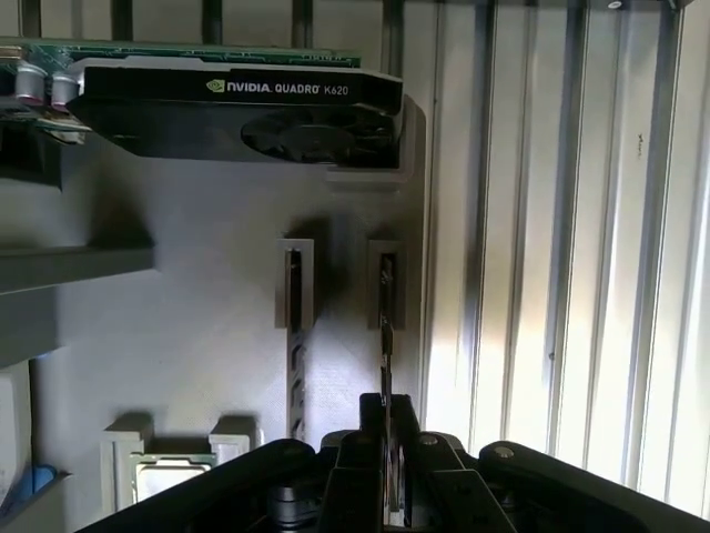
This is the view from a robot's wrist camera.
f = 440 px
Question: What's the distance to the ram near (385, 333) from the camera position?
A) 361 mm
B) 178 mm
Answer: B

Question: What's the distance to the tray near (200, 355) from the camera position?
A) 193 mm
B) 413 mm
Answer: A

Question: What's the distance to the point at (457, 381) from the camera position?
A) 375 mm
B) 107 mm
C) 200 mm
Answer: C

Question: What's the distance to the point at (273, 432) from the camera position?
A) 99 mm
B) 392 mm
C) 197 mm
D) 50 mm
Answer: C

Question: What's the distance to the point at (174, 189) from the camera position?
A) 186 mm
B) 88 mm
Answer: A

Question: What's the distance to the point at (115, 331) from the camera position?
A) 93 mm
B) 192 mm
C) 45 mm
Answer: B

